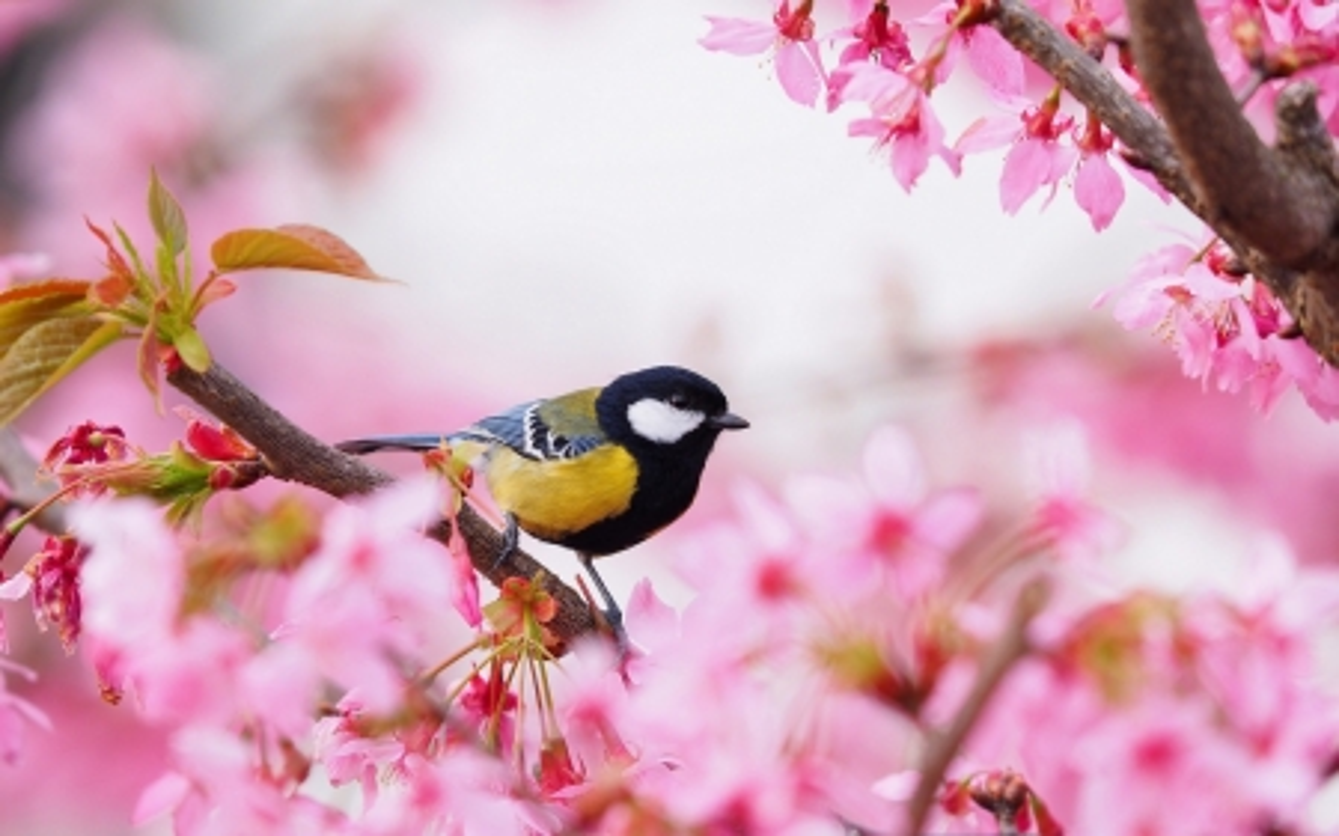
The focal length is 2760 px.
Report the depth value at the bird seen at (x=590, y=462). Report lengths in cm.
83.4
